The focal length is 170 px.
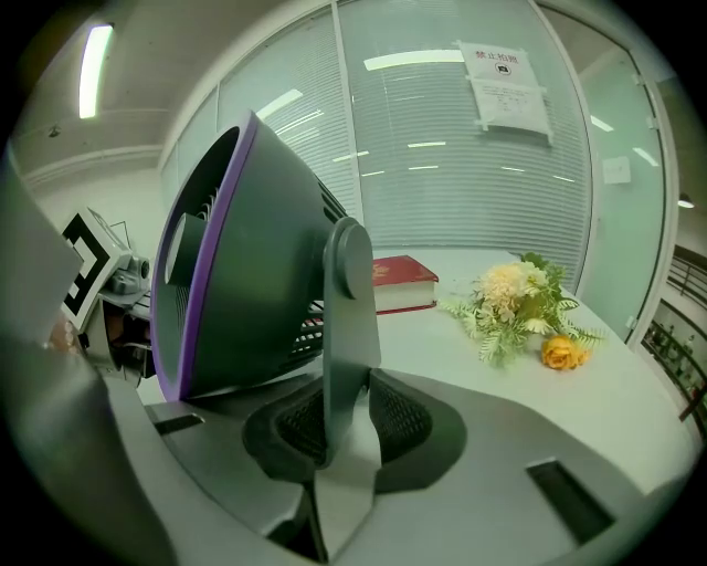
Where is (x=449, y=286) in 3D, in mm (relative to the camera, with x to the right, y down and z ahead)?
(182, -1, 303)

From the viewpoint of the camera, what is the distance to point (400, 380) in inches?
3.27

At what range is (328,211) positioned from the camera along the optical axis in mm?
88

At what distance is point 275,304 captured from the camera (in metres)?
0.064

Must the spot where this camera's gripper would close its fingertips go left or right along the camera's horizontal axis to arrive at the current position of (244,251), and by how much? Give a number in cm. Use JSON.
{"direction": "left", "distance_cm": 3.1}

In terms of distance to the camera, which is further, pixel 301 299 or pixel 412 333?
pixel 412 333

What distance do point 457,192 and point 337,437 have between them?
77.6 centimetres

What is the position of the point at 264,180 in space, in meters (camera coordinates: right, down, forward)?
(-0.035, -0.040, 0.052)

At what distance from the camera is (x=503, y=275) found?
16.5 cm

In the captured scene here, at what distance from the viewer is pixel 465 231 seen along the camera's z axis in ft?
1.944

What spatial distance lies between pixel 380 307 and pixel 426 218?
55.8 centimetres

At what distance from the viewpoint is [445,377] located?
137 mm

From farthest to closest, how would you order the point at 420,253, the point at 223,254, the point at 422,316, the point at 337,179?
the point at 337,179, the point at 420,253, the point at 422,316, the point at 223,254

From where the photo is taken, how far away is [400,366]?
6.32 inches

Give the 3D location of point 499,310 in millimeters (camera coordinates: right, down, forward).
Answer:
(171, 27, 162)

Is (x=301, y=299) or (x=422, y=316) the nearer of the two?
(x=301, y=299)

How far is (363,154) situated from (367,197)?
0.637 feet

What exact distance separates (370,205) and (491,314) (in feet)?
2.188

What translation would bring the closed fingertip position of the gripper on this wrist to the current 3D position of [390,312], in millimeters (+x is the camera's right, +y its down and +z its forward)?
(60, -14, 147)

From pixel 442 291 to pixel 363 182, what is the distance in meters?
0.613

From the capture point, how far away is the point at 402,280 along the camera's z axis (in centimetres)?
24.5

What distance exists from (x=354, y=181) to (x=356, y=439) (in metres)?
0.808

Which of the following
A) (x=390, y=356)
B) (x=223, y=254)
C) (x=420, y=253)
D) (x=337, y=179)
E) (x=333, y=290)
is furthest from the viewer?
(x=337, y=179)

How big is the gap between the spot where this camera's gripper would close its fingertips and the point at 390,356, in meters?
0.086

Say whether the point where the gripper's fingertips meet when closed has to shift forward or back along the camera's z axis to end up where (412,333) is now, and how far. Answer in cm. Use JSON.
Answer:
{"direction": "forward", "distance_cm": 10.0}

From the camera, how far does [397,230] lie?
699 millimetres
